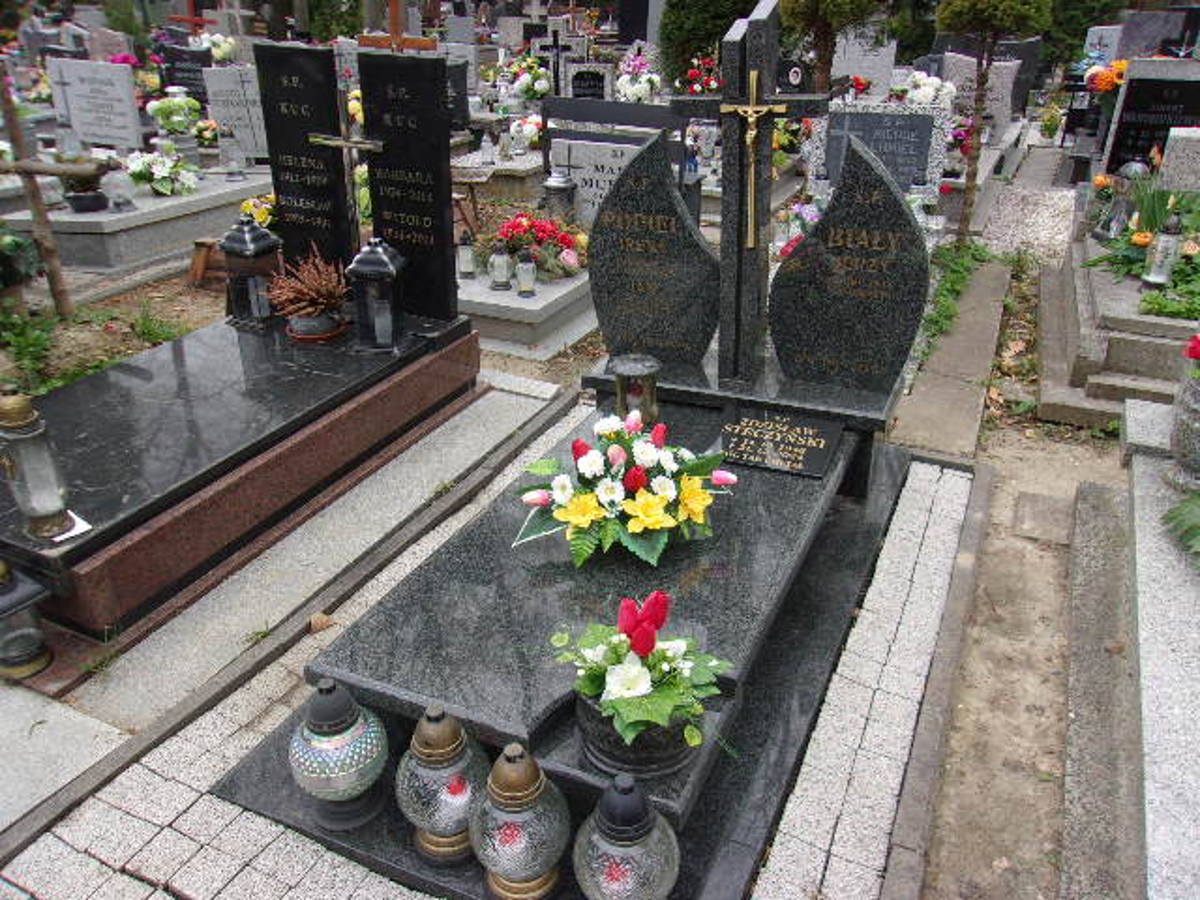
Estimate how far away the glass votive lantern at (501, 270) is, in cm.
456.4
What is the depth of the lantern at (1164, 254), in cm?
388.7
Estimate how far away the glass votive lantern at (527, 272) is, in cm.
423.7
